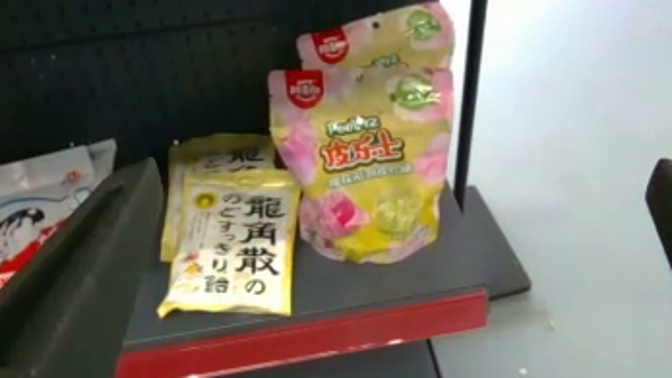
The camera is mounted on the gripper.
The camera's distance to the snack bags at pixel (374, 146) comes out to 610 mm.
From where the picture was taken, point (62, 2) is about 685 mm away.
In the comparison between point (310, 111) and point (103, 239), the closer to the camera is point (103, 239).
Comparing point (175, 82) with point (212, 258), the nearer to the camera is point (212, 258).
